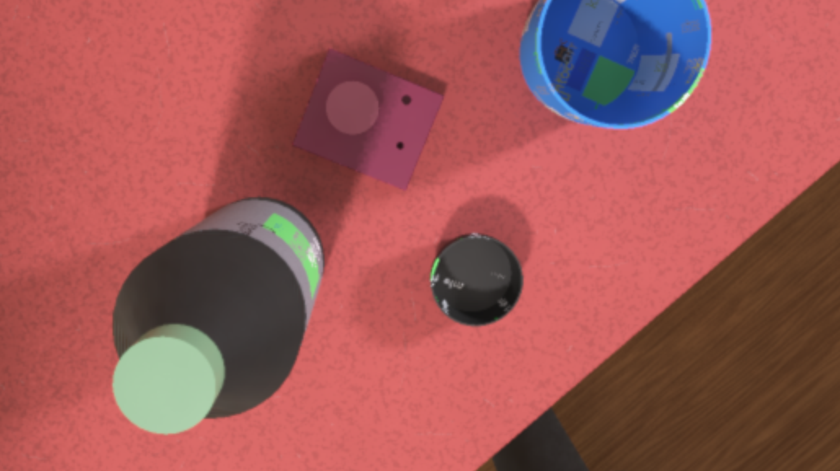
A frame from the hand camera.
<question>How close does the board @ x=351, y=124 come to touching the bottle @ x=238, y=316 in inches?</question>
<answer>1.2</answer>
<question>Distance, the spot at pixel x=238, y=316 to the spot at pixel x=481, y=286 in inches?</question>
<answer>7.3</answer>
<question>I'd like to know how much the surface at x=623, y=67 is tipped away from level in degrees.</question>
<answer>0</answer>
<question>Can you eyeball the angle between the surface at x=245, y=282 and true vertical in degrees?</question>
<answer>30</answer>
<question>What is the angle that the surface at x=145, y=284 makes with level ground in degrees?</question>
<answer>60</answer>
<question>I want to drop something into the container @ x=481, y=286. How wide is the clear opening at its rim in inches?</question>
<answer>1.8</answer>
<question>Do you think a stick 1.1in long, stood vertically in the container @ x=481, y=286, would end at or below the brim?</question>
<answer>no</answer>
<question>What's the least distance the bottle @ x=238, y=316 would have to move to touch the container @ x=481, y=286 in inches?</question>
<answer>2.2</answer>
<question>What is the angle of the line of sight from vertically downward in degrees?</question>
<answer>10</answer>
